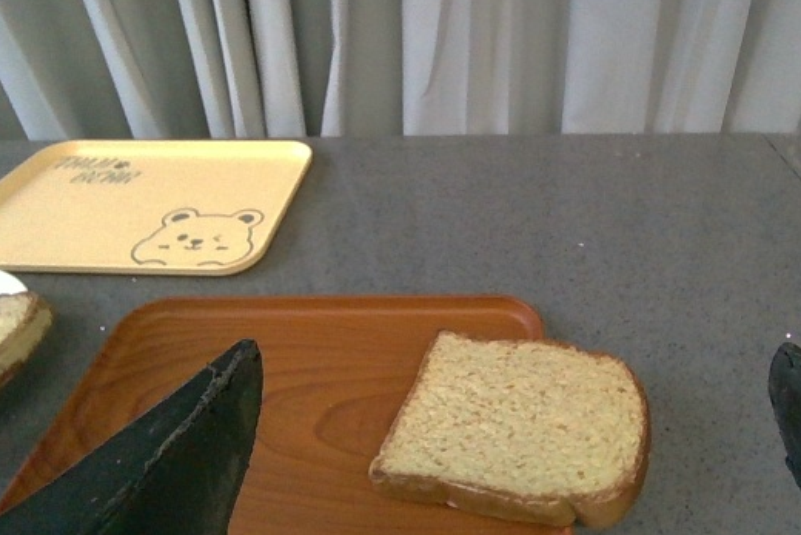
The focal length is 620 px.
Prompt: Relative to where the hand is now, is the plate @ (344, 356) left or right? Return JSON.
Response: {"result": "left"}

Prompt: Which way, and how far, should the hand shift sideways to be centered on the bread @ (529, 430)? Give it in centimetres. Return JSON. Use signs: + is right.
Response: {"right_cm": 2.7}

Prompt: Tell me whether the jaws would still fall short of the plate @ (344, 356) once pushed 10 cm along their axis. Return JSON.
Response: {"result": true}

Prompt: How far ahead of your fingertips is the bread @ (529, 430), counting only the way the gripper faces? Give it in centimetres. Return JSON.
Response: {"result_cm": 16.4}

